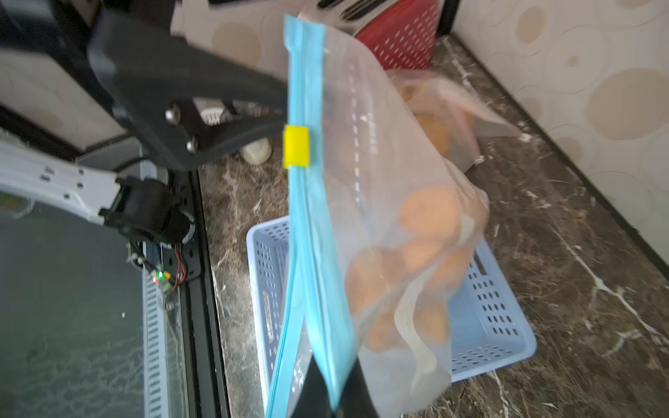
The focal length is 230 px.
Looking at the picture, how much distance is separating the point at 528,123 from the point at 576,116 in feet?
0.23

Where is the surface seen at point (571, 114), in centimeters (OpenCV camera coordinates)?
(46.2, -16.9, 45.3)

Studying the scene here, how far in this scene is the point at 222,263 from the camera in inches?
17.54

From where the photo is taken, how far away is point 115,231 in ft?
1.61

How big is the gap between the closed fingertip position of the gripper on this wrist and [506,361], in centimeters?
30.0

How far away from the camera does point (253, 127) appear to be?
119mm

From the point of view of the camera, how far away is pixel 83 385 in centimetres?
38.6

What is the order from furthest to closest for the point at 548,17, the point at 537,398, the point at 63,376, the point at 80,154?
the point at 80,154, the point at 548,17, the point at 63,376, the point at 537,398

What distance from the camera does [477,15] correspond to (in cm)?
56.8

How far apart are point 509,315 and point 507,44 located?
0.54 metres

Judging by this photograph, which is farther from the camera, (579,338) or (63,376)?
(63,376)

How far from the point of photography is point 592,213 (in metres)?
0.41

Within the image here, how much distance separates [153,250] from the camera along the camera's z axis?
1.505 feet

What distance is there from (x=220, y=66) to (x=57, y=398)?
609mm

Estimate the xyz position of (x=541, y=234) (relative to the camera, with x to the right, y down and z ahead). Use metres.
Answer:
(0.363, 0.044, 0.408)

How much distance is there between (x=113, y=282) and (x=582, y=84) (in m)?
0.94

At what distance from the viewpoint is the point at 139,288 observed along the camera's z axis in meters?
0.44

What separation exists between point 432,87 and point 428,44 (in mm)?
252

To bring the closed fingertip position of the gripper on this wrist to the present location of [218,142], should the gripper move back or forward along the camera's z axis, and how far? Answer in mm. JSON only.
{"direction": "forward", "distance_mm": 25}

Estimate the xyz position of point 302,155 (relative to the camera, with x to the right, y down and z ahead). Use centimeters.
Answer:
(-0.9, -1.4, 6.9)

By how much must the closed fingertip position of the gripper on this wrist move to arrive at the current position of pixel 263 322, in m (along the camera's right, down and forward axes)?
(-0.097, 0.096, 0.227)

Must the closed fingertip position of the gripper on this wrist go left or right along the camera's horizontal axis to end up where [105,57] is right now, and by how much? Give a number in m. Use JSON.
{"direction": "left", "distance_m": 0.069}

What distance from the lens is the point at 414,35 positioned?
1.351ft

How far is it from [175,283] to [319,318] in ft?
1.53

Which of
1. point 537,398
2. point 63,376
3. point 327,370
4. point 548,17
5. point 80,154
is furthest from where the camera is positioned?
point 80,154

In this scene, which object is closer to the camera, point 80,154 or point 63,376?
point 63,376
